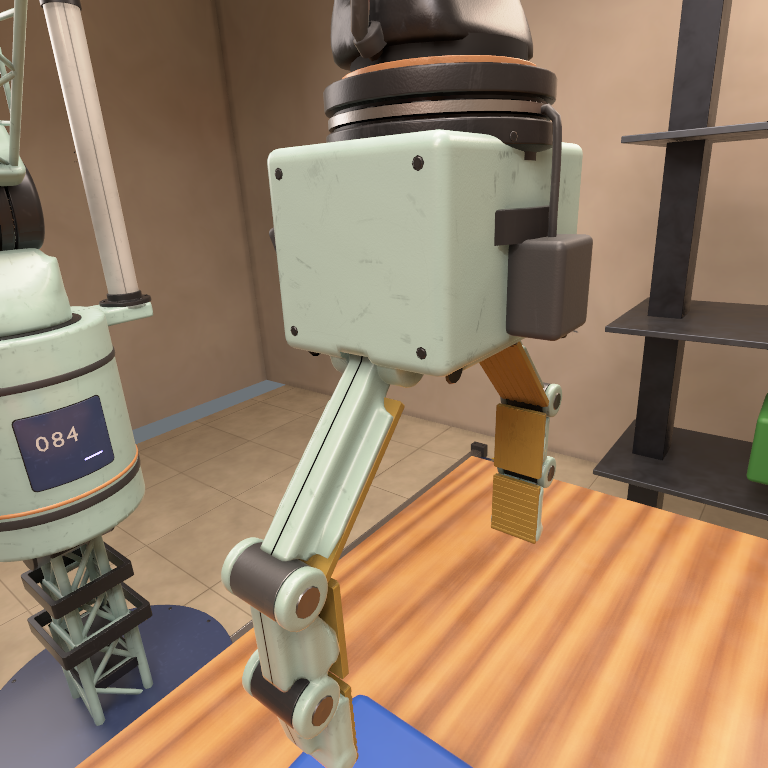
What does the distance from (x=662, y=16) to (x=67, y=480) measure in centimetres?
218.2

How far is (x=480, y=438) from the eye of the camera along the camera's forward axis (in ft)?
8.875

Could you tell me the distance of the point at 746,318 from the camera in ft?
4.366

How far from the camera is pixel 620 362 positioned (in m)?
2.210

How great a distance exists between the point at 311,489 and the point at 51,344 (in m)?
0.750

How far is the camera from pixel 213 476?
8.161 feet

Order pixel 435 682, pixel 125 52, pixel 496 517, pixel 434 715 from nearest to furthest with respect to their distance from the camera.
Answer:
pixel 496 517 < pixel 434 715 < pixel 435 682 < pixel 125 52

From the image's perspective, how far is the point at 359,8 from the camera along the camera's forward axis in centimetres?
17.1

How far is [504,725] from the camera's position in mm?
495

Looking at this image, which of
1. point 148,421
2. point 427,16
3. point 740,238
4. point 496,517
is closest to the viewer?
point 427,16

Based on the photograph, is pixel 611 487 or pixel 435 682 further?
pixel 611 487

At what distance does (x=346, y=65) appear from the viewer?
0.206 meters

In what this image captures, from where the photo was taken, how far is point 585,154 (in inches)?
81.05

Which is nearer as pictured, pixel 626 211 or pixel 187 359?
pixel 626 211

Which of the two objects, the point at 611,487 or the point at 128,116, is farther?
the point at 128,116

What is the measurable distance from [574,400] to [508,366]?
222.3 centimetres

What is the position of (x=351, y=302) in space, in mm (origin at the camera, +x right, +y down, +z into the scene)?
(-12, -29, 194)

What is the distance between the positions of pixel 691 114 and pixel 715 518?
1.432 meters

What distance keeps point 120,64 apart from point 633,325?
275.6 cm

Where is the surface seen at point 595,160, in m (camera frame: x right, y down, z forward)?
(0.800, -0.846, 2.043)

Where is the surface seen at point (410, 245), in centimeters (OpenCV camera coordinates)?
(0.8, -4.4, 17.1)

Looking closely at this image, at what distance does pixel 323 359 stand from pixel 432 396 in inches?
31.73

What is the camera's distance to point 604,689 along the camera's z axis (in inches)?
20.63
